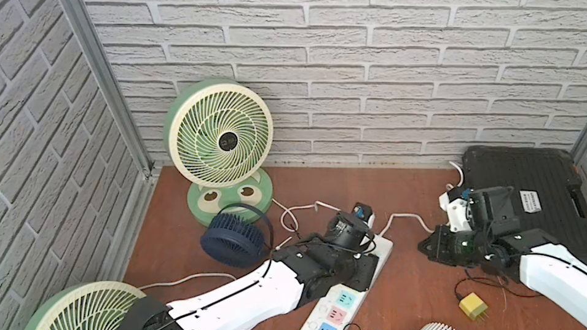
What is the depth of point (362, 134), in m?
1.186
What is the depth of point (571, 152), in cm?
120.3
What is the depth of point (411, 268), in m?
1.024
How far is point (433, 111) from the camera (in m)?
1.130
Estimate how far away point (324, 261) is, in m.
0.672
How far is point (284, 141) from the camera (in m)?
1.205
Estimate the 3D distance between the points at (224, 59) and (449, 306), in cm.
74.9
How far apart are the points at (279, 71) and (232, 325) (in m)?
0.696
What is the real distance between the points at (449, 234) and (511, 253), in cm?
16.6
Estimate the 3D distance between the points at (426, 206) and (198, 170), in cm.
57.2
